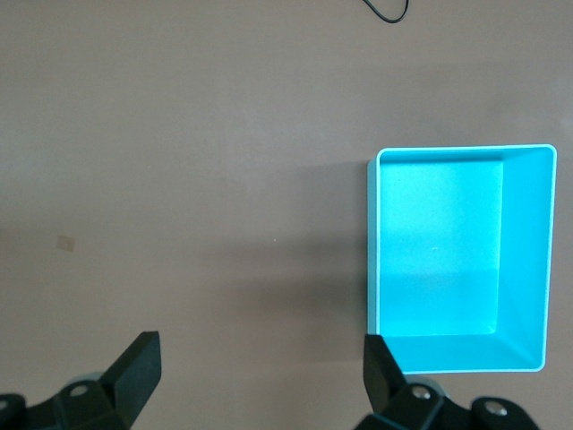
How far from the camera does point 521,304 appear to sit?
20.54 inches

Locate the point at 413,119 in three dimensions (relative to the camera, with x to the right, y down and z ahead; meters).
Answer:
(0.200, -0.155, 0.554)

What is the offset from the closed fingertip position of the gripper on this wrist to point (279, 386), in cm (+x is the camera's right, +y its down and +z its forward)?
(-0.5, 23.7, 43.8)

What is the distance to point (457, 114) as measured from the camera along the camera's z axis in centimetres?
55.2

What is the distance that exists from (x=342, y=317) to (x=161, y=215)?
0.349m

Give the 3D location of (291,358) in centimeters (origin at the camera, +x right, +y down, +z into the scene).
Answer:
(0.5, 24.6, 59.7)

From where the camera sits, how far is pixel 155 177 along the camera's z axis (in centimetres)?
56.8

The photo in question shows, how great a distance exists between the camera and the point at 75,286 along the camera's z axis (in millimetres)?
588

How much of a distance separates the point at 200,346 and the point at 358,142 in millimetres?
435

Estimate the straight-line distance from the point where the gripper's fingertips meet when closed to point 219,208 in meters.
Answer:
0.427

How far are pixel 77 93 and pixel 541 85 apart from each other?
2.439 ft

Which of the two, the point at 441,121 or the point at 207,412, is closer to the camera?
the point at 441,121

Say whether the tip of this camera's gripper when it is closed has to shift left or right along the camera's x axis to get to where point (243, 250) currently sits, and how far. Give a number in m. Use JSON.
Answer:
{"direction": "left", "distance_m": 0.064}

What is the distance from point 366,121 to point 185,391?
555 mm

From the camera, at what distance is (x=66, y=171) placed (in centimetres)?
56.9

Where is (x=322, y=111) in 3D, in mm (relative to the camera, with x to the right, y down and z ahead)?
(54, -168, 554)

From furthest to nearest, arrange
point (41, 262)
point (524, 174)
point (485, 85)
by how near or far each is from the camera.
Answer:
point (41, 262) > point (485, 85) > point (524, 174)

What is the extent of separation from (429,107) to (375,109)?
86mm

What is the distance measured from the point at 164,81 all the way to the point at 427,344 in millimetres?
603

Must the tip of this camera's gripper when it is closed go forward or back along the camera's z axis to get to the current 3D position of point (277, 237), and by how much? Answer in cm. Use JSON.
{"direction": "forward", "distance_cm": 41.2}

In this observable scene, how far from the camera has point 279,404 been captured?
23.84 inches

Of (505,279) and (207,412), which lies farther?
(207,412)

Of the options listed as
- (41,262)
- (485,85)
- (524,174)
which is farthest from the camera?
(41,262)

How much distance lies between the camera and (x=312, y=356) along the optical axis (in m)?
0.596

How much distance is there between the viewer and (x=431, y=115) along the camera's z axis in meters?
0.553

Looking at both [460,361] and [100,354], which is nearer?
[460,361]

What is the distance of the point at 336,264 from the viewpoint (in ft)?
1.900
